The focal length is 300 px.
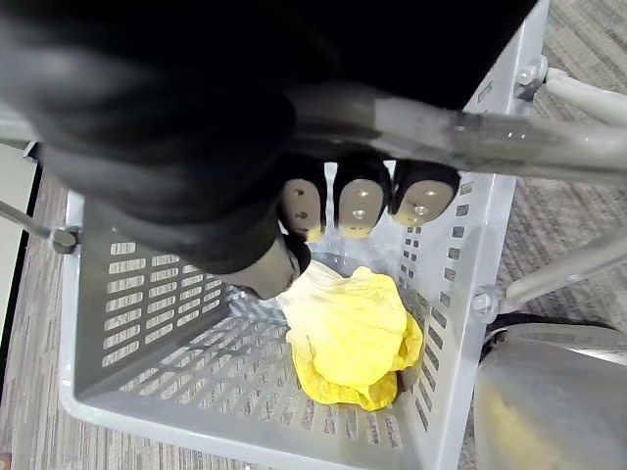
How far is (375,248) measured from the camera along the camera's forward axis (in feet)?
1.25

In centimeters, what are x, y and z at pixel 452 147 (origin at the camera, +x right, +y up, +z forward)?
(3.4, 2.3, 6.9)

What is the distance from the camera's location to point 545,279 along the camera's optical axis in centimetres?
11.8

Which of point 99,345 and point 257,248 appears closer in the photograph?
point 257,248

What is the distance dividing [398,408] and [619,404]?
0.481 ft

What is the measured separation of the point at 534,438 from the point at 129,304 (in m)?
0.29

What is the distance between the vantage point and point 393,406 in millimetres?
243

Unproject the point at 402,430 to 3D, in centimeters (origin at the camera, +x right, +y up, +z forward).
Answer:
(7.1, -13.6, 21.8)

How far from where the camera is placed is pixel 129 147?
0.151ft

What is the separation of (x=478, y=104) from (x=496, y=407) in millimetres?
168

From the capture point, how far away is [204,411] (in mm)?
228

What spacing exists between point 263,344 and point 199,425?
121 mm

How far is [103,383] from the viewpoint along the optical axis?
0.24 meters

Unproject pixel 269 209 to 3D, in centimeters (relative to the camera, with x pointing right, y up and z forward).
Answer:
(-0.8, 0.9, 7.0)

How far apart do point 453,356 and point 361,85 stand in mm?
158

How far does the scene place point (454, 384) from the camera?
16.1cm

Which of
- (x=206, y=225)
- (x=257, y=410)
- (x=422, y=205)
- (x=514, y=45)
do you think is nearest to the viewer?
(x=206, y=225)

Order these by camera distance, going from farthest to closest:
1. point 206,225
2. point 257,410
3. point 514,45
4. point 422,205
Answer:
1. point 257,410
2. point 514,45
3. point 422,205
4. point 206,225

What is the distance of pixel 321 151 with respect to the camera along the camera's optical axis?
0.08 metres

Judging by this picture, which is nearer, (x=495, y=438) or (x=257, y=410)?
(x=495, y=438)

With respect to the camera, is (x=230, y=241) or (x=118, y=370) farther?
(x=118, y=370)

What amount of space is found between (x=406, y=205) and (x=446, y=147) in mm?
24

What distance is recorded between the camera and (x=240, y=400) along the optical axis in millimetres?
243
